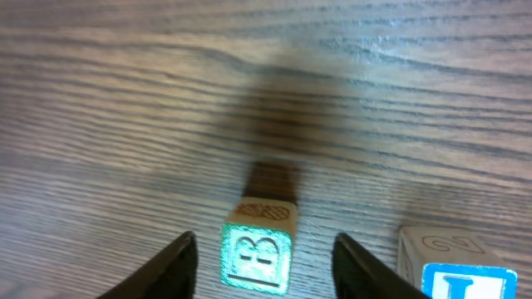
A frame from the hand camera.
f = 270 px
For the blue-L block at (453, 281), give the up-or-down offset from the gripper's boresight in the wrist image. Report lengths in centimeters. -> Down 1.2 centimetres
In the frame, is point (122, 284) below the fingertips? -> Yes
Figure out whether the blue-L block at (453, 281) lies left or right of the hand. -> Right
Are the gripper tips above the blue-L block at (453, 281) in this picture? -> Yes
